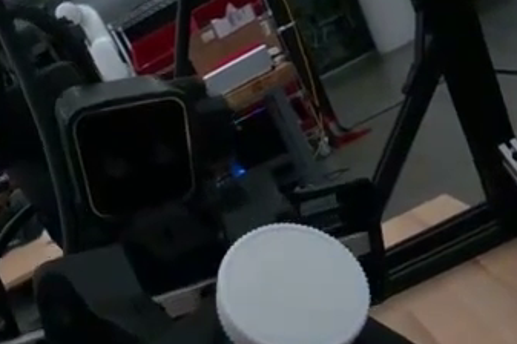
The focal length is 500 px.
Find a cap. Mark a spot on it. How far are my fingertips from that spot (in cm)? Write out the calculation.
Where the fingertips would meet: at (284, 331), depth ~ 11.0 cm
Cap: at (292, 292), depth ~ 8.6 cm
Forward = object depth - fingertip depth = 8.6 - 11.0 = -2.4 cm
Right of the fingertips ~ -0.1 cm
Down from the fingertips ~ -1.1 cm
Distance = sqrt(forward**2 + right**2 + down**2) = sqrt((-2.4)**2 + (-0.1)**2 + (-1.1)**2) = 2.6 cm
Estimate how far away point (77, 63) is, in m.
0.230
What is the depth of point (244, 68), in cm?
214.0
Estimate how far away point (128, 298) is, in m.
0.160
